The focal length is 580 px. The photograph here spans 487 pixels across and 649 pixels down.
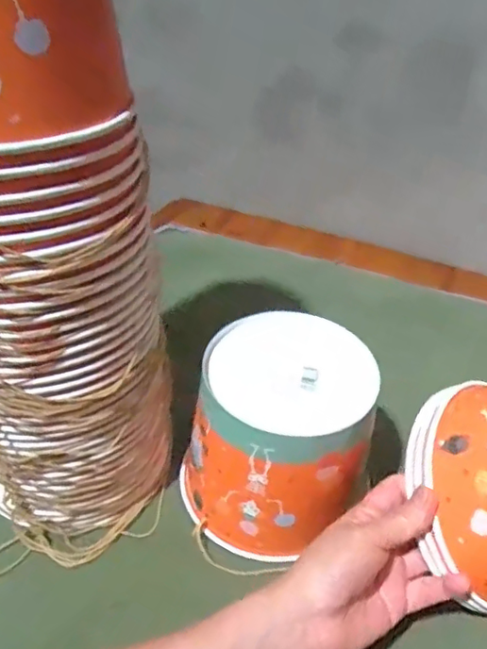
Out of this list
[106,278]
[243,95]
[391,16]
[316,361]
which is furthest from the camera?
[243,95]

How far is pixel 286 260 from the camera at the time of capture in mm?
840

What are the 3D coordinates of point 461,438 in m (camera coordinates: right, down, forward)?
(0.146, 0.076, 0.386)

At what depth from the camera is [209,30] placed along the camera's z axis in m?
0.789

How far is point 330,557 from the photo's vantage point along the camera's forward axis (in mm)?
352

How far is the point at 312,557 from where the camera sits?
35.6 cm

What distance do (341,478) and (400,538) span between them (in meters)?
0.076

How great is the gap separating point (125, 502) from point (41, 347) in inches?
7.24

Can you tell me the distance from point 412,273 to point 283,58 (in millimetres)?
350

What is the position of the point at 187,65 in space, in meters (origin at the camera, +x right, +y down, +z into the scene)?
(-0.076, -0.353, 0.804)

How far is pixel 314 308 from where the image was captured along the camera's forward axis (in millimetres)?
846

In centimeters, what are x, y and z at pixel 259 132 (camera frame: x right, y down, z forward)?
(2.3, -28.1, 86.2)

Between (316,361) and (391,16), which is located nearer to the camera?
(316,361)

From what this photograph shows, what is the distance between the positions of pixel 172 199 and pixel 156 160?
59 mm

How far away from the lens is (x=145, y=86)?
0.807 m

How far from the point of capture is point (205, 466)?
0.434 meters

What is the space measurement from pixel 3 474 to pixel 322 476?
23.2 centimetres

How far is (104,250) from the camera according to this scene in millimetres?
347

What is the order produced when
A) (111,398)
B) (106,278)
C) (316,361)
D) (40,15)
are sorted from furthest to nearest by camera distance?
(316,361) > (111,398) > (106,278) > (40,15)

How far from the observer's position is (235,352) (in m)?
0.447

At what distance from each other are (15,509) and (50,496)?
0.030 meters

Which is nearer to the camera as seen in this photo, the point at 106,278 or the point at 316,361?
the point at 106,278

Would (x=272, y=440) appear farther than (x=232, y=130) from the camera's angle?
No
